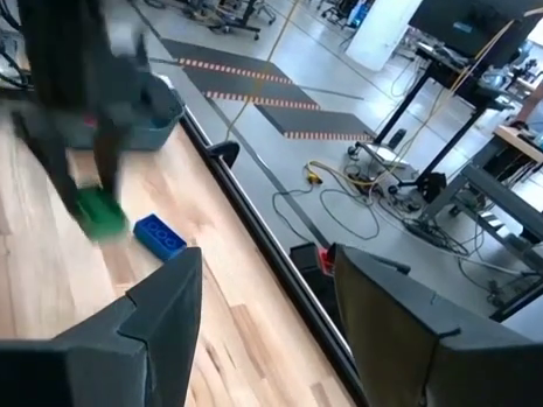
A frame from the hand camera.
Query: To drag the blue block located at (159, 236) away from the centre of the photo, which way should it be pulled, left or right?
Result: left
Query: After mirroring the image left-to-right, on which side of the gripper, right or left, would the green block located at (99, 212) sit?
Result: right
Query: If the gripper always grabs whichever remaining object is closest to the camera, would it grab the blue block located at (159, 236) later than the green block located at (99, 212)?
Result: yes
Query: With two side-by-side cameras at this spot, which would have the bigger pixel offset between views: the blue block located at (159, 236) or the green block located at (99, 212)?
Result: the green block
